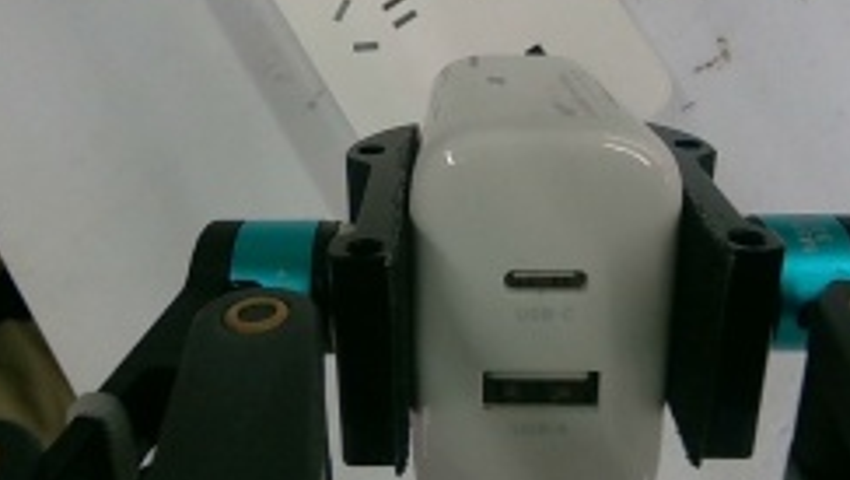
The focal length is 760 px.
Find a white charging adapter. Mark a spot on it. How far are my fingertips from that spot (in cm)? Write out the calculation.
Where the fingertips would meet: at (503, 187), depth ≈ 11.2 cm
White charging adapter: at (543, 208), depth ≈ 8.1 cm
Forward = object depth - fingertip depth = 8.1 - 11.2 = -3.1 cm
Right of the fingertips ≈ 0.2 cm
Down from the fingertips ≈ 0.0 cm
Distance = √(forward² + right² + down²) = √((-3.1)² + 0.2² + 0.0²) = 3.1 cm
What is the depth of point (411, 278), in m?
0.09
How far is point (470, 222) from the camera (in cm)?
8.1
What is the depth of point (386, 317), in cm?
7.6
